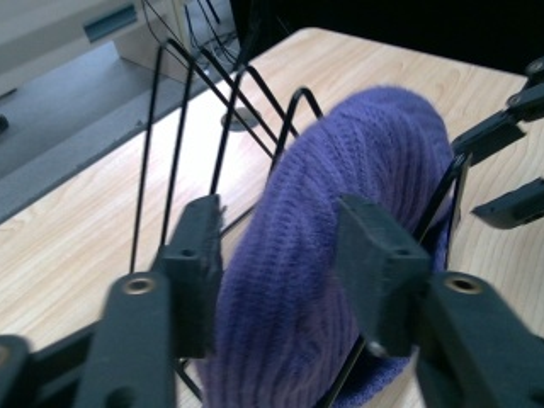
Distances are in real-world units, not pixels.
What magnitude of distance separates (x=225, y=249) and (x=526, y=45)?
1.237 meters

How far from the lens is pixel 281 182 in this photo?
0.422 feet

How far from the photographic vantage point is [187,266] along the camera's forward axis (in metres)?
0.072

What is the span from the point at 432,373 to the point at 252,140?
0.361 meters

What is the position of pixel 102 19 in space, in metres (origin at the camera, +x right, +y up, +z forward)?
(-0.597, 0.651, 1.248)

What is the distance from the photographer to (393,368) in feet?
0.661

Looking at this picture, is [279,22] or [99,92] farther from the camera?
[99,92]

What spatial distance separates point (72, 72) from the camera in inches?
71.11

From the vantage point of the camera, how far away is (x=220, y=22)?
2044mm

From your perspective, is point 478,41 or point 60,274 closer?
point 60,274

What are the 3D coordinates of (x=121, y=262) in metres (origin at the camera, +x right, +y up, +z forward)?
(-0.131, -0.051, 0.310)

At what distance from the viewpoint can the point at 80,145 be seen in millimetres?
1393

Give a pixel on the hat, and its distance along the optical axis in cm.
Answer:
(315, 215), 11.4 cm

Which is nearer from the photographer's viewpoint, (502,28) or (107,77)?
(502,28)

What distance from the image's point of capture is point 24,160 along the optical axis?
1357 mm

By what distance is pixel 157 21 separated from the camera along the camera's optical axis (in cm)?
143.7

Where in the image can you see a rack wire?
(174, 153)

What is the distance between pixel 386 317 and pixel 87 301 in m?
0.276

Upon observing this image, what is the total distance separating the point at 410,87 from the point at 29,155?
144.4 centimetres
